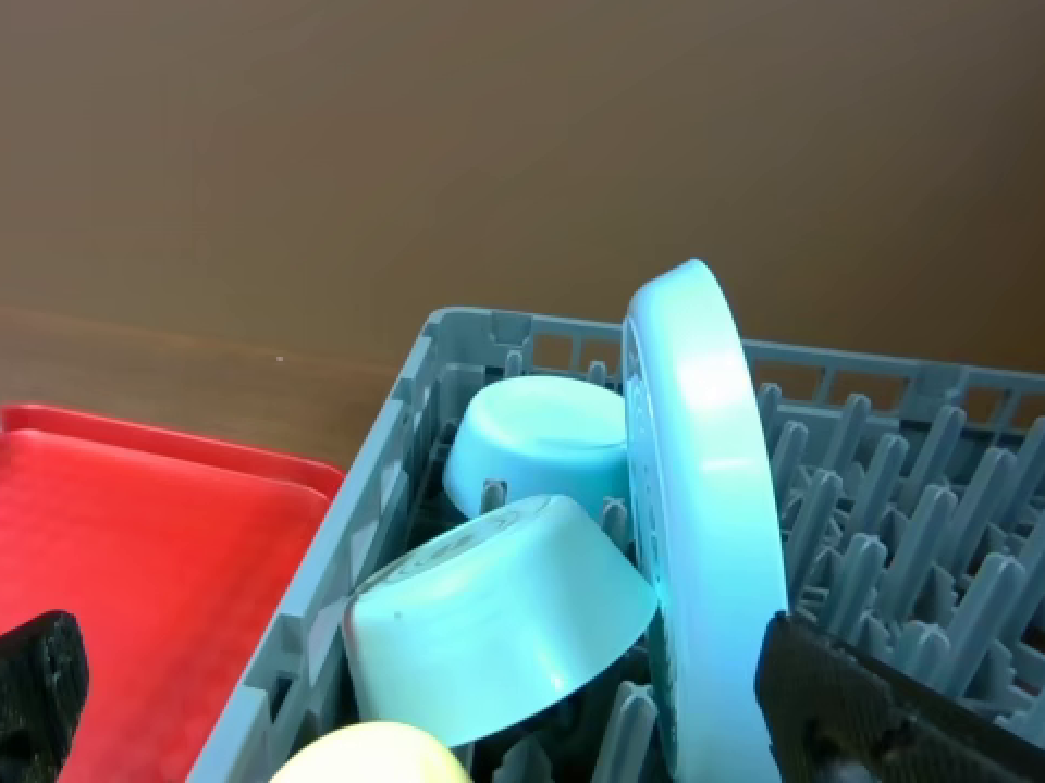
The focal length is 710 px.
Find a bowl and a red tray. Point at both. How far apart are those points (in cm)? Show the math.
Bowl: pixel (508, 610), depth ≈ 21.1 cm
Red tray: pixel (44, 510), depth ≈ 41.7 cm
Offset across the image ≈ 25.0 cm
Depth offset = 41.7 - 21.1 = 20.6 cm
Total distance = √(offset across the image² + depth offset²) = √(25.0² + 20.6²) = 32.4 cm
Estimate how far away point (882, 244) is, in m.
0.52
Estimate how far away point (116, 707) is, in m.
0.30
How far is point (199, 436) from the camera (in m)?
0.48
